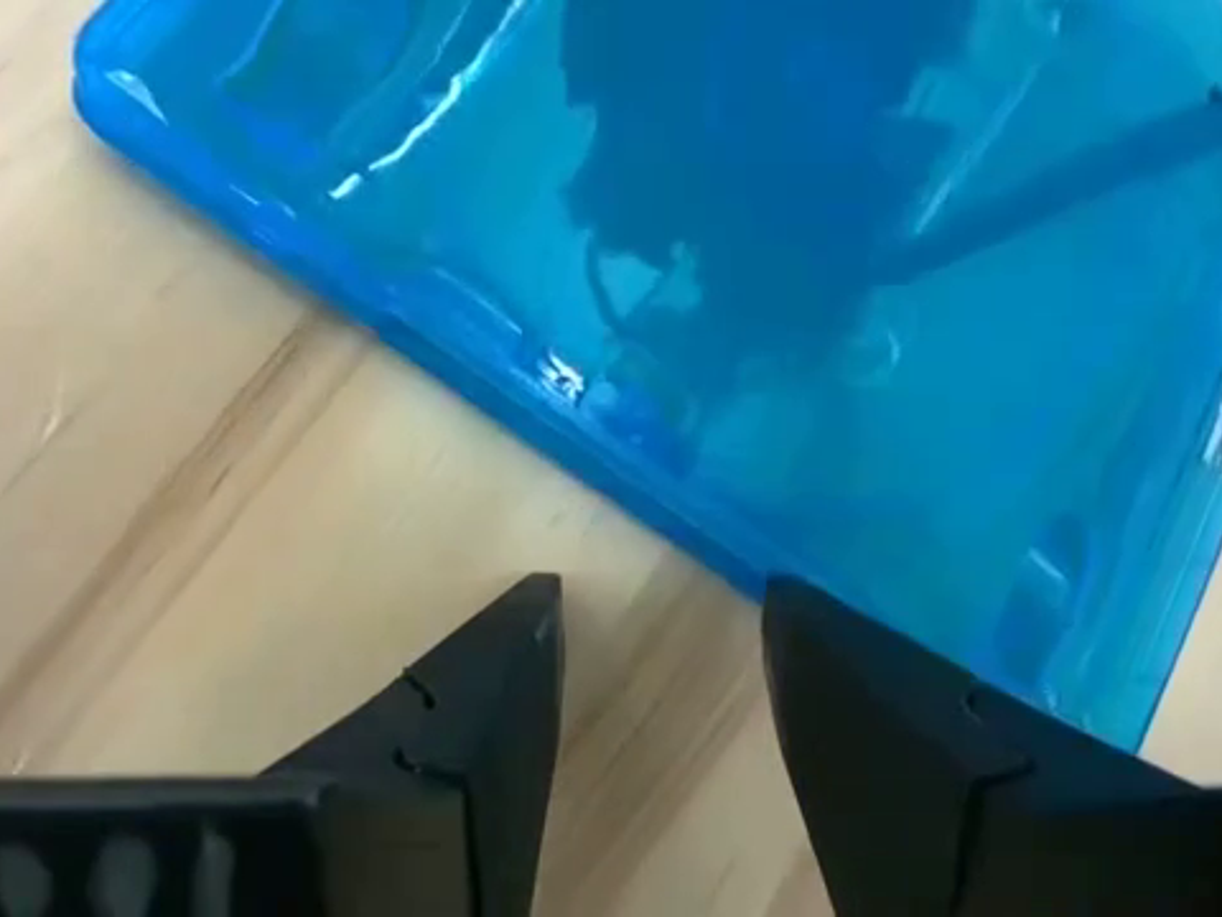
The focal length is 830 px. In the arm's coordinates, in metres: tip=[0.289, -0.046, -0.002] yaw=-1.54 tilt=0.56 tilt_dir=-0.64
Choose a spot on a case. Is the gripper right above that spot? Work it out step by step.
Case: pixel (787, 255)
Where the gripper would land: (653, 608)
Gap right in the image ≈ 0.020 m
Gap up in the image ≈ 0.050 m
Image right, in the arm's axes = (cos(yaw), sin(yaw)) = (cos(-1.54), sin(-1.54)) = (0.031, -1.000)
Image up, in the arm's axes = (-sin(yaw), cos(yaw)) = (1.000, 0.031)
Move = gap right × image right + gap up × image up = 0.020 × (0.031, -1.000) + 0.050 × (1.000, 0.031) = (0.051, -0.018) m
New position = tip + move = (0.289, -0.046) + (0.051, -0.018) = (0.340, -0.064) m
Distance to move = √(0.051² + (-0.018)²) = 0.054 m
Lined up (within 0.02 m)? 0.054 ≥ 0.02, so no
